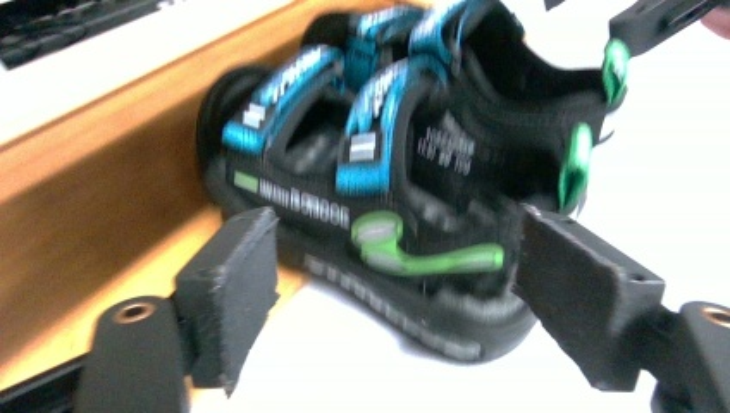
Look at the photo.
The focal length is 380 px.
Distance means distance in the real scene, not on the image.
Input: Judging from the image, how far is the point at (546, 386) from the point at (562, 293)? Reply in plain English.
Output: The 3D distance between the point at (546, 386) and the point at (562, 293) comes to 10.7 cm.
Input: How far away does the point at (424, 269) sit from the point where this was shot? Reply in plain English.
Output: Seen from the camera, the point at (424, 269) lies at a depth of 15.1 cm.
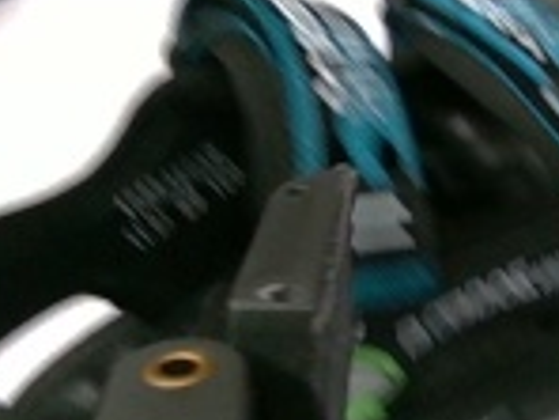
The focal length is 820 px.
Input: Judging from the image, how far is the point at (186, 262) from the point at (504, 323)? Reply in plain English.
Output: The 3D distance between the point at (186, 262) and the point at (504, 323) comes to 7.2 cm.
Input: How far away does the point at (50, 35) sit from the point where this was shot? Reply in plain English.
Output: Seen from the camera, the point at (50, 35) lies at a depth of 30.7 cm.
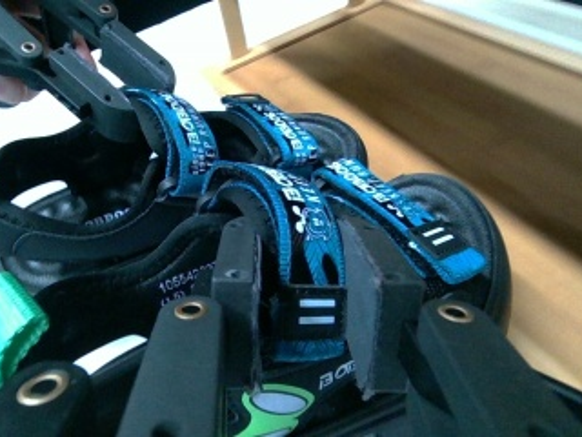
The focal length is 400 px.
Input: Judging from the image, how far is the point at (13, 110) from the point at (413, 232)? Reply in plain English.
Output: The 3D distance between the point at (13, 110) and the point at (413, 232) comes to 43.9 cm.
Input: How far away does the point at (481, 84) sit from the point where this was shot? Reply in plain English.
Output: Seen from the camera, the point at (481, 84) lies at a depth of 30.3 cm.
